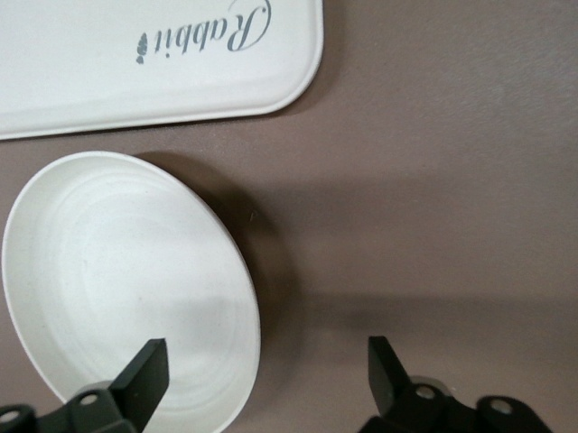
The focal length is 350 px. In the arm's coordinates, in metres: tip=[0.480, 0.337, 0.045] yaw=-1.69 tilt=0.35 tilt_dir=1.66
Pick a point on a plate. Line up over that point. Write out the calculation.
Plate: at (118, 271)
Going straight down, the gripper lands at: (298, 304)
Gap right in the image ~ -0.131 m
Gap up in the image ~ 0.007 m
Image right, in the arm's axes = (cos(yaw), sin(yaw)) = (cos(-1.69), sin(-1.69)) = (-0.119, -0.993)
Image up, in the arm's axes = (-sin(yaw), cos(yaw)) = (0.993, -0.119)
Move = gap right * image right + gap up * image up = -0.131 * (-0.119, -0.993) + 0.007 * (0.993, -0.119) = (0.023, 0.129) m
Target = tip + move = (0.480, 0.337) + (0.023, 0.129) = (0.503, 0.466) m
Length of the move = sqrt(0.023**2 + 0.129**2) = 0.131 m
Lined up already (within 0.02 m)? 0.131 >= 0.02, so no
